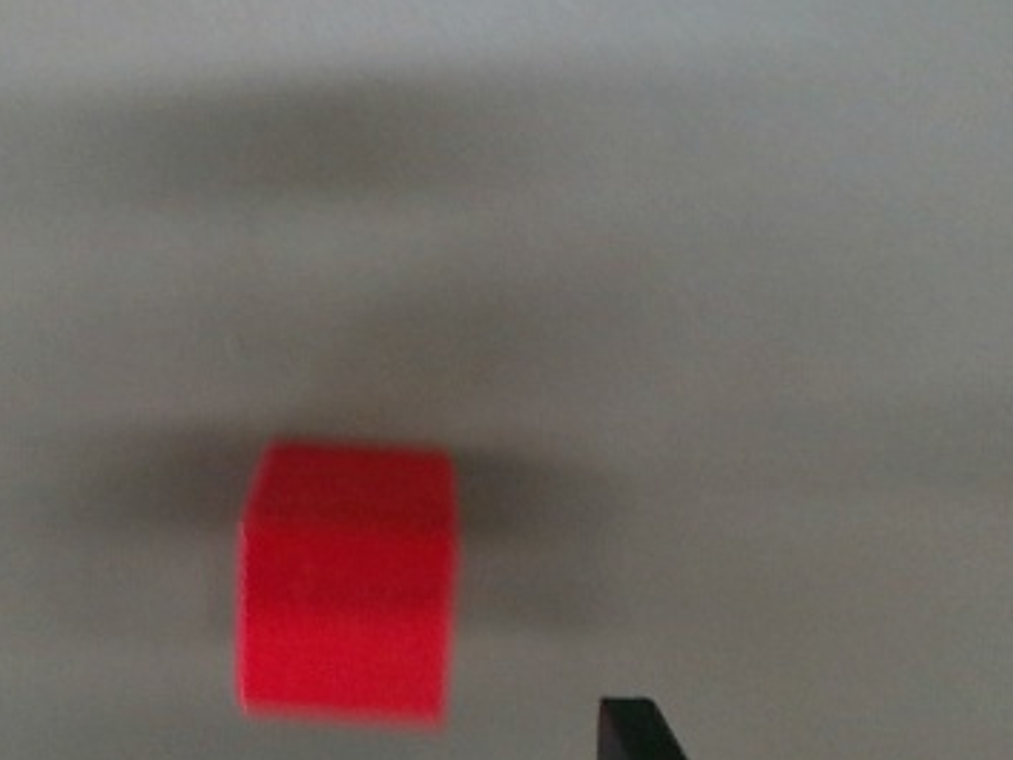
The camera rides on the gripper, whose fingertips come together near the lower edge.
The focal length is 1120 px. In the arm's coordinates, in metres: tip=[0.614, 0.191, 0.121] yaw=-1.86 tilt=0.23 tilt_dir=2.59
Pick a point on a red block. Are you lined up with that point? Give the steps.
Red block: pixel (348, 552)
Where the gripper would land: (333, 382)
Error right in the image ≈ 0.006 m
Error up in the image ≈ -0.020 m
Image right, in the arm's axes = (cos(yaw), sin(yaw)) = (cos(-1.86), sin(-1.86)) = (-0.285, -0.958)
Image up, in the arm's axes = (-sin(yaw), cos(yaw)) = (0.958, -0.285)
Move = error right × image right + error up × image up = 0.006 × (-0.285, -0.958) + (-0.020) × (0.958, -0.285) = (-0.021, 0.000) m
Goal = tip + move = (0.614, 0.191) + (-0.021, 0.000) = (0.593, 0.191) m
Length of the move = √((-0.021)² + 0.000²) = 0.021 m
Lined up (within 0.02 m)? 0.021 ≥ 0.02, so no
